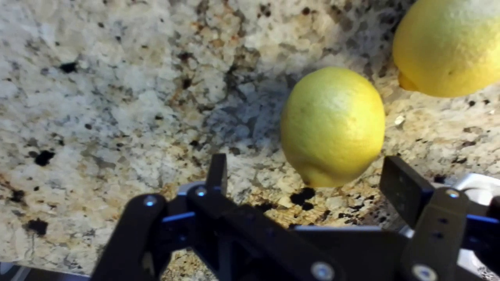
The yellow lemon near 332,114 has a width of 53 mm.
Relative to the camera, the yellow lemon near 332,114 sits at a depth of 139 mm.
